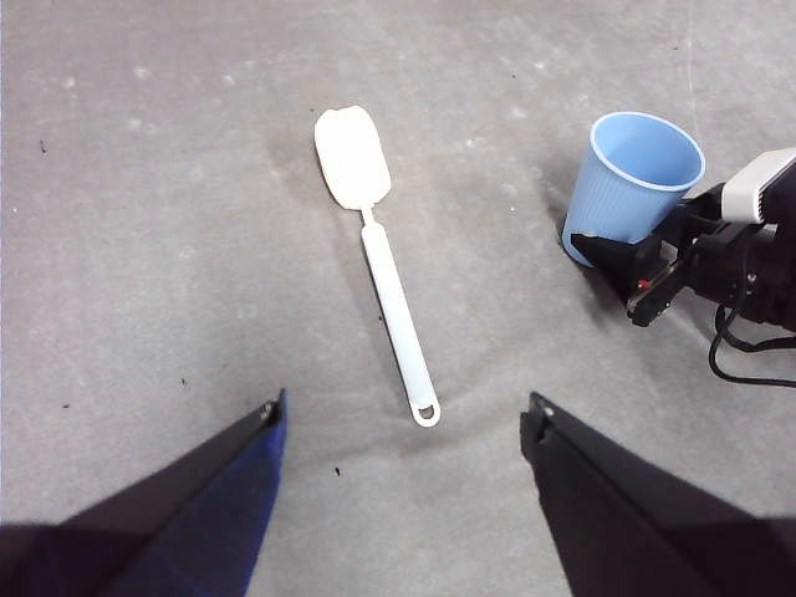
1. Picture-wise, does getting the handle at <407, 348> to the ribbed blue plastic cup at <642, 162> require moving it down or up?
up
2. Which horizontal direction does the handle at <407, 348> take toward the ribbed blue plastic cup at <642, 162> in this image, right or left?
right
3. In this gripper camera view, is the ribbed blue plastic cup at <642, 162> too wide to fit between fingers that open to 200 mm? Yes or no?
no
